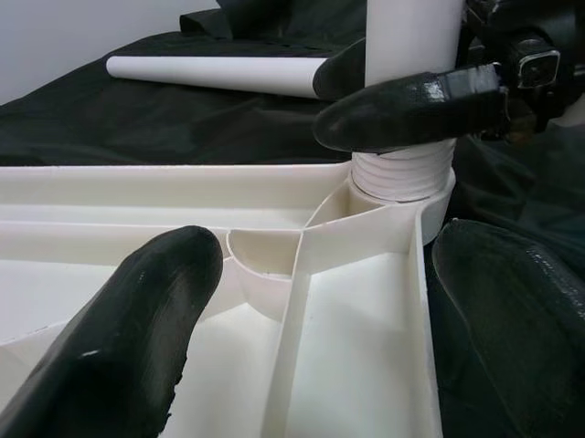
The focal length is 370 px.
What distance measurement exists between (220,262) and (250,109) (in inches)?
10.36

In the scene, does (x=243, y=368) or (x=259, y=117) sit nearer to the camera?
(x=243, y=368)

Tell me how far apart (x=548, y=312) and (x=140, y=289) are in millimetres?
71

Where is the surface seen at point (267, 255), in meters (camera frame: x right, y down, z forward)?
(-0.015, 0.018, 0.186)

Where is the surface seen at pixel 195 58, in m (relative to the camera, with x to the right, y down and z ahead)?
(-0.101, -0.158, 0.362)

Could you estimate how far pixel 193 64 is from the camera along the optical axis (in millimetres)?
359

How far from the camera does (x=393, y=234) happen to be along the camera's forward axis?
18.2cm

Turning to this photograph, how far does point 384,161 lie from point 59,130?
361 millimetres

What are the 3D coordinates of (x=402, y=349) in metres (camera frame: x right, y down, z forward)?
(0.042, 0.053, 0.148)

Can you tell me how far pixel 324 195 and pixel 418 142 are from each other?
82 mm

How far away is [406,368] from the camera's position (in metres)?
0.142

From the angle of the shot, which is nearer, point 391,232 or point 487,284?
point 487,284

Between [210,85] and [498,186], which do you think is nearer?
[498,186]

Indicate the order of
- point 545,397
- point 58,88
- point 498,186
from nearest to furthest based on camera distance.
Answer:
point 545,397 < point 498,186 < point 58,88

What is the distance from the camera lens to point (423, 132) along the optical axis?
5.25 inches

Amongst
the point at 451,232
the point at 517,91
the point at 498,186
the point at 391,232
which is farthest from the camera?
the point at 498,186

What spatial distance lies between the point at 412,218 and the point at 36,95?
496 millimetres

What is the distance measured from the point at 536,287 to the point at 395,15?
0.344 ft

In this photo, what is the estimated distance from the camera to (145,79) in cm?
42.8

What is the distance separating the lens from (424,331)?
5.52 inches

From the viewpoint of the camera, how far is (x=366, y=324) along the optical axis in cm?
16.0

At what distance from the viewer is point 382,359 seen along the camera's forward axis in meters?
0.147

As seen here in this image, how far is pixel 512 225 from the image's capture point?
21.0cm
